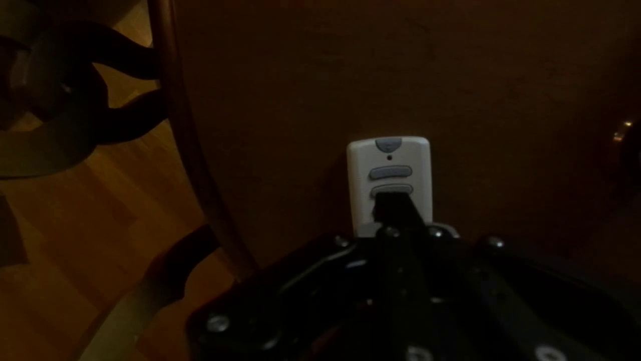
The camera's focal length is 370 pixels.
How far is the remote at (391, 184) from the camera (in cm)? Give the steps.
Actual span ≈ 5.1 cm
Edge pixels: (348, 188), (432, 182)
Span in the image = √((432 - 348)² + (188 - 182)²) = 84 px
Depth = focal length · actual span / span in the image = 370 · 5.1 / 84 = 22.5 cm
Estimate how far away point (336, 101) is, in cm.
23.4
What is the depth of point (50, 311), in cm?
111.6
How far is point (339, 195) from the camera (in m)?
0.25
